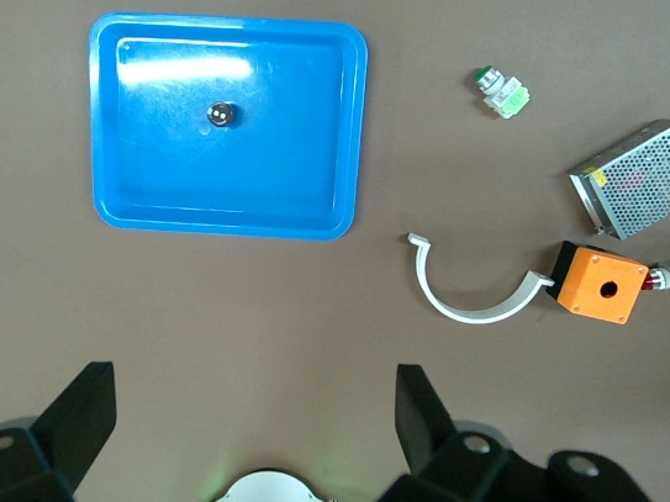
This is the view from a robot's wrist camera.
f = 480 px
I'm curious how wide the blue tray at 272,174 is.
Just about 0.330 m.
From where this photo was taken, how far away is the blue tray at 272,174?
I'd say 0.623 m.
